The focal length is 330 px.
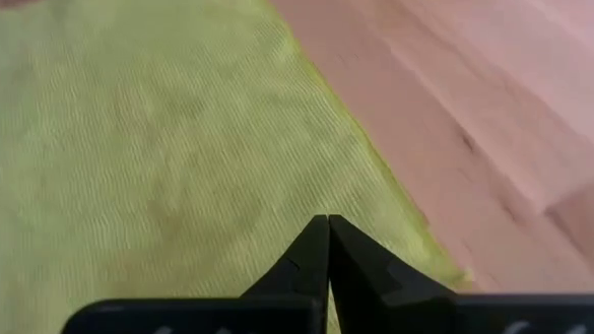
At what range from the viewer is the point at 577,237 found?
136 mm

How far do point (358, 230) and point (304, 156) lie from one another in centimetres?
7.9

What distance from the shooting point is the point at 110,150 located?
0.585ft

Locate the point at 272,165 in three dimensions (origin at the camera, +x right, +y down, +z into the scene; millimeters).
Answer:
(-12, 0, 165)

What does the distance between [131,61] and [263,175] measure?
12.2 cm

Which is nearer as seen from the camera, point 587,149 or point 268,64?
point 587,149

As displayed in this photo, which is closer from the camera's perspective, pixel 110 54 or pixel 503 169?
pixel 503 169

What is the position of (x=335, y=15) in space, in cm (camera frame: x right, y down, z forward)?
(2.5, -9.6, 21.1)

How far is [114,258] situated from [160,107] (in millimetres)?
86

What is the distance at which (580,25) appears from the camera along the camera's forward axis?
19.0 cm

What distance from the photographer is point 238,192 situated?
16.0cm

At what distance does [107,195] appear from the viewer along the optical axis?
0.166 m

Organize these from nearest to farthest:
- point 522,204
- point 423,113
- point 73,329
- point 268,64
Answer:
1. point 73,329
2. point 522,204
3. point 423,113
4. point 268,64

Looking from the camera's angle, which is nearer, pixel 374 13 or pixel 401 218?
pixel 401 218

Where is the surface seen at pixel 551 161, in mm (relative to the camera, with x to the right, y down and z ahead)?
(120, -2, 153)

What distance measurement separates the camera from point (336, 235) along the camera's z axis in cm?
8.8

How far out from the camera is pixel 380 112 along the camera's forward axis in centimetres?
17.4

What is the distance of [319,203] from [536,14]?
17.6 centimetres

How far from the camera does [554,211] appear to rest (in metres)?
0.142

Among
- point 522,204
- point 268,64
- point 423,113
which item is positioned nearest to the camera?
point 522,204

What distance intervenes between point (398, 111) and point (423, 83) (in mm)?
24

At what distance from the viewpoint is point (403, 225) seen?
145mm

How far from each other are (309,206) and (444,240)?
0.199 ft
